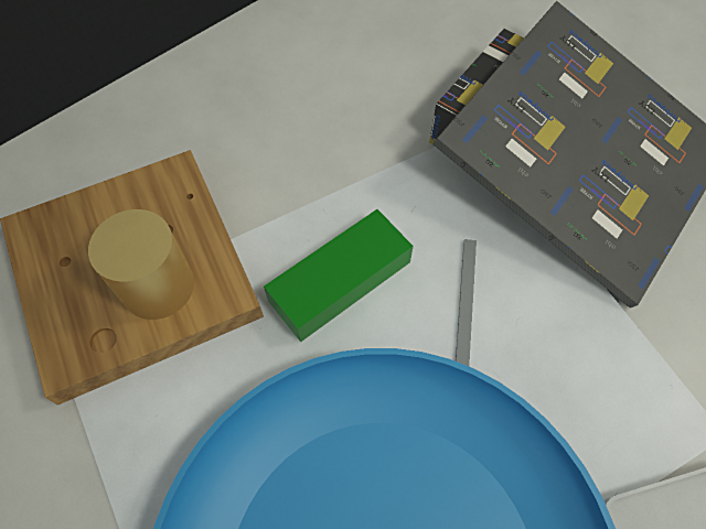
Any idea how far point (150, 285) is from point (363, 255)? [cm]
roughly 13.8 cm
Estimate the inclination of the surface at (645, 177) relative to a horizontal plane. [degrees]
roughly 16 degrees
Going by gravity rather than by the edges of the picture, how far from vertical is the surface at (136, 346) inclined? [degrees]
roughly 90 degrees
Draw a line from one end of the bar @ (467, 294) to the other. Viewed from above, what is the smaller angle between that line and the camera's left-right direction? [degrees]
roughly 82 degrees
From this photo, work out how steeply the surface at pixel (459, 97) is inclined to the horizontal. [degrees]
roughly 0 degrees
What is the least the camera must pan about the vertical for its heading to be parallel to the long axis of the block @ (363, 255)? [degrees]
roughly 51 degrees
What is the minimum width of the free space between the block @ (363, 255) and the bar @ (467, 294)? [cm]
roughly 3.7 cm
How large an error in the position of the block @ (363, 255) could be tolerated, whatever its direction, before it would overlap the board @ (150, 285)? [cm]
roughly 0.7 cm
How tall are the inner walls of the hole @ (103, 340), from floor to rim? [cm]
roughly 0.3 cm
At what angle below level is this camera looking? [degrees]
roughly 63 degrees
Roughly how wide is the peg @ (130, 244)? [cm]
roughly 4.8 cm
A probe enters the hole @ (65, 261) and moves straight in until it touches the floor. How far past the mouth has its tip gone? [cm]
roughly 0.4 cm
